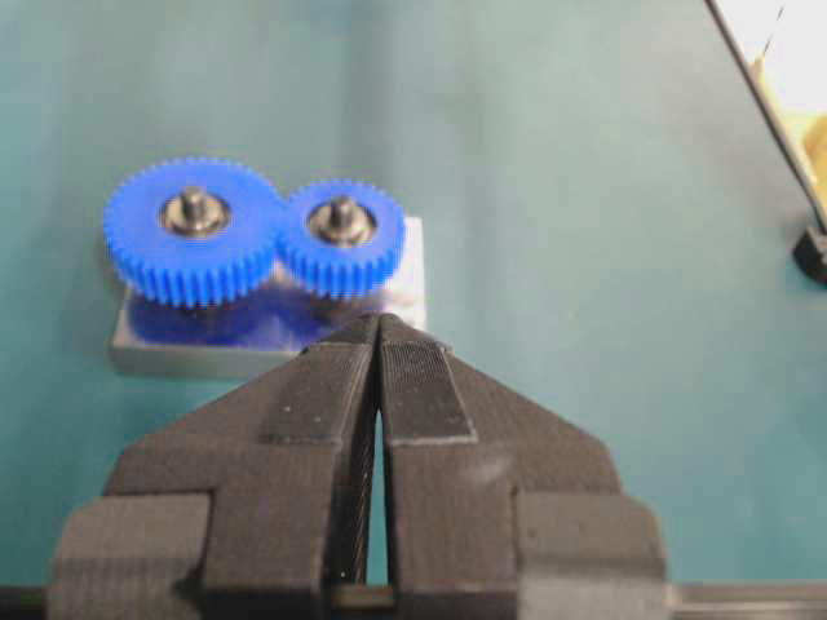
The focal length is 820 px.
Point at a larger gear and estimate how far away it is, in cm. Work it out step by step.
Location: (190, 225)
Edges: (105, 233), (274, 233)
Size in pixels = 274 − 105 = 169 px
Actual size ≈ 7.8 cm
Distance from the camera = focal length × actual size ÷ size in pixels = 820 × 7.8 ÷ 169 = 37.8 cm
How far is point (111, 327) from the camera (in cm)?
43.1
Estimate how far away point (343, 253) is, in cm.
38.8
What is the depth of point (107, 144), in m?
0.527
